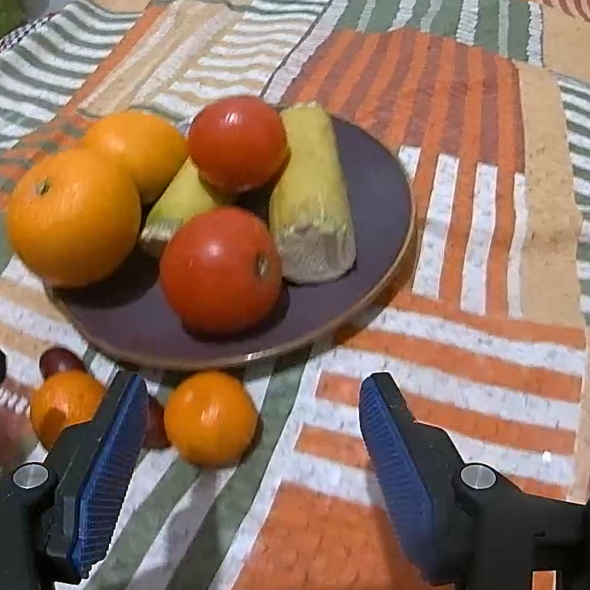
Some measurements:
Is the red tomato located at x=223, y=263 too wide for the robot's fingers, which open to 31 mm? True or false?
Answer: True
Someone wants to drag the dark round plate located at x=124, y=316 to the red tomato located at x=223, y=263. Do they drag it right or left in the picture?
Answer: right
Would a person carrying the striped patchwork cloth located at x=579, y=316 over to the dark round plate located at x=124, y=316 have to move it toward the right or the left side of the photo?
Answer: left
